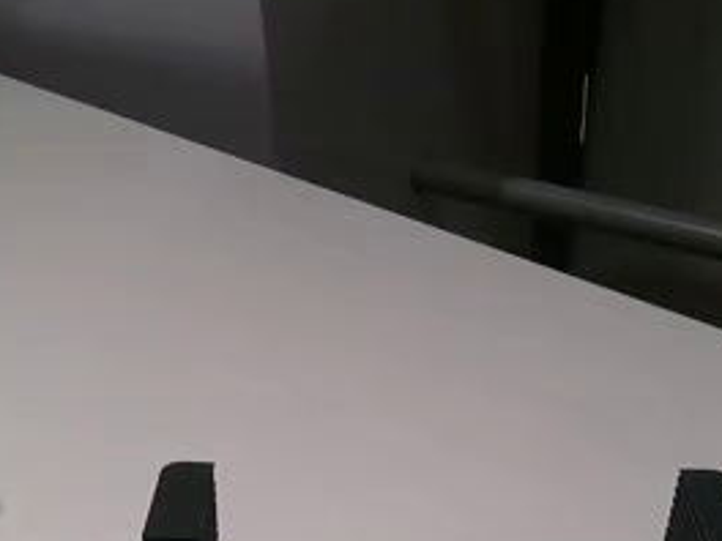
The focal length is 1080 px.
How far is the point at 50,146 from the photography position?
0.531 metres

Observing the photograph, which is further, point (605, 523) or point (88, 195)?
point (88, 195)

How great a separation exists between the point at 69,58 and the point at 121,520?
0.389 meters

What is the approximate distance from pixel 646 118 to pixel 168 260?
0.523 meters

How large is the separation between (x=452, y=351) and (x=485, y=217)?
50.0 centimetres

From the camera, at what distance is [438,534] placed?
320 mm

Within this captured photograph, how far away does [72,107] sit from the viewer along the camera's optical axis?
22.28 inches

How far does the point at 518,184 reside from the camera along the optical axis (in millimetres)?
747

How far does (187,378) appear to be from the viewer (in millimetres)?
383

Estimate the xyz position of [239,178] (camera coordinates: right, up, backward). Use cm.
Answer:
(-5.6, 4.2, -50.4)

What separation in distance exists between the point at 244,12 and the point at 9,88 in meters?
0.136

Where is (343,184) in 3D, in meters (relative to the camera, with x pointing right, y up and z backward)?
(-0.012, 0.055, -0.714)

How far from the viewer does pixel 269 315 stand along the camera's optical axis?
415 millimetres

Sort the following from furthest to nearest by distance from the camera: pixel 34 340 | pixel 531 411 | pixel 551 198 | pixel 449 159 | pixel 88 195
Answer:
pixel 449 159 > pixel 551 198 > pixel 88 195 > pixel 34 340 > pixel 531 411

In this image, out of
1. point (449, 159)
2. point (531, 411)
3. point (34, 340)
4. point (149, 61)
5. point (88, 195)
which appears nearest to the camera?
point (531, 411)

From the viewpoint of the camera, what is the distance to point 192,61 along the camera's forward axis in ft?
1.942

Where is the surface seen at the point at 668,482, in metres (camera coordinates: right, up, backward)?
(0.098, -0.067, -0.337)

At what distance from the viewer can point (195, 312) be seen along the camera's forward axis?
417 millimetres

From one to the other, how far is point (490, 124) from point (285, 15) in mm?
346

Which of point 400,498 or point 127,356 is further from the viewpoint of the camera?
point 127,356

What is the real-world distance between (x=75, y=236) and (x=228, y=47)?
0.525 ft

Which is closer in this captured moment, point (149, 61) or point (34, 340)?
point (34, 340)

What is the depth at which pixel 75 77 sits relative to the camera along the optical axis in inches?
25.62
